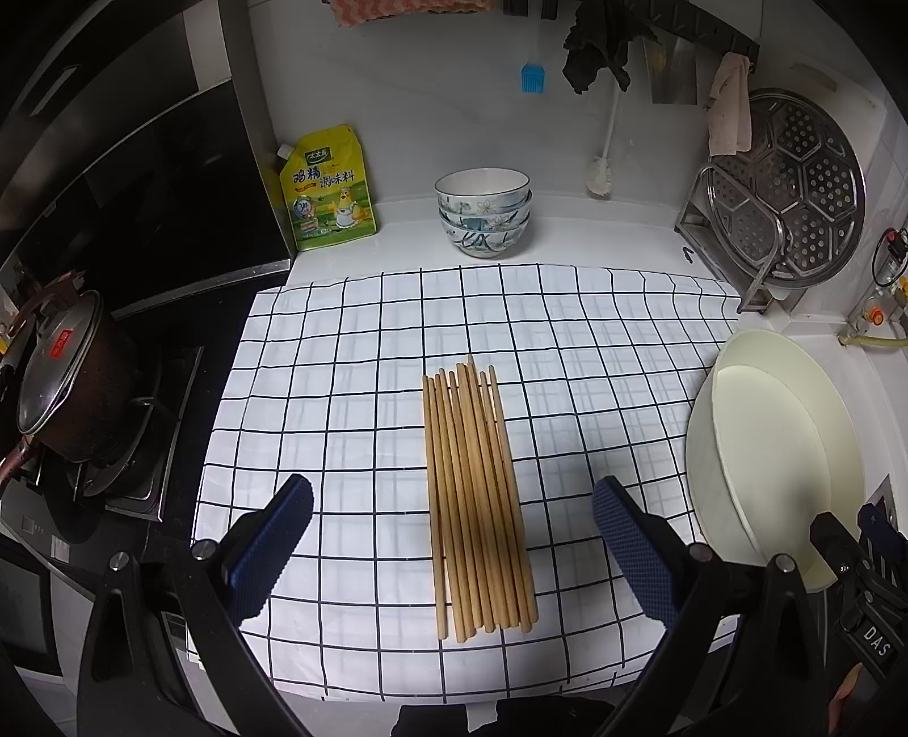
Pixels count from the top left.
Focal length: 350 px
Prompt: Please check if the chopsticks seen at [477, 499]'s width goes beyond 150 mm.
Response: no

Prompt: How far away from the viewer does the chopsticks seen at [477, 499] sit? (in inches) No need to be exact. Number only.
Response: 11

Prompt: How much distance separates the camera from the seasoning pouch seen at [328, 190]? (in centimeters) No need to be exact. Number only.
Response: 42

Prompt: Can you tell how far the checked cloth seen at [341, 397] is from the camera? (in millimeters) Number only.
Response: 327

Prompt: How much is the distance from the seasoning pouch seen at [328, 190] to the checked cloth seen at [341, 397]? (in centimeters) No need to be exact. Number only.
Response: 31

